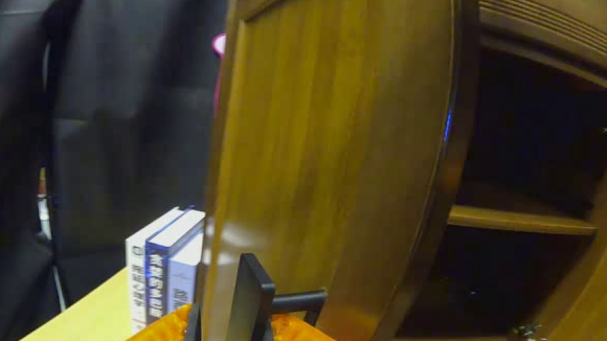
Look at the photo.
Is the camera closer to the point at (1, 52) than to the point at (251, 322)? no
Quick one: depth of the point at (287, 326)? about 11.4 cm
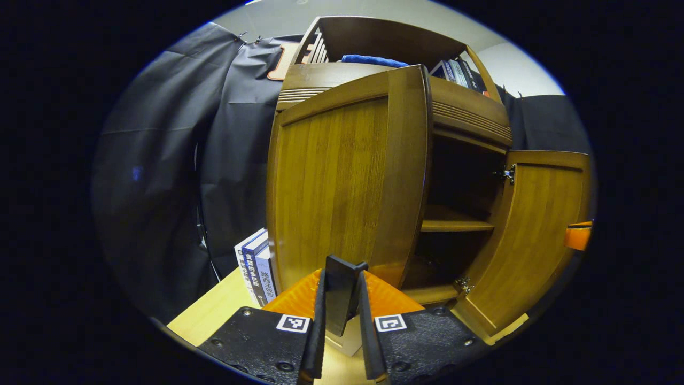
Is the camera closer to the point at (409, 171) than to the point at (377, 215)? yes
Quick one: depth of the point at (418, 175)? about 9.7 cm
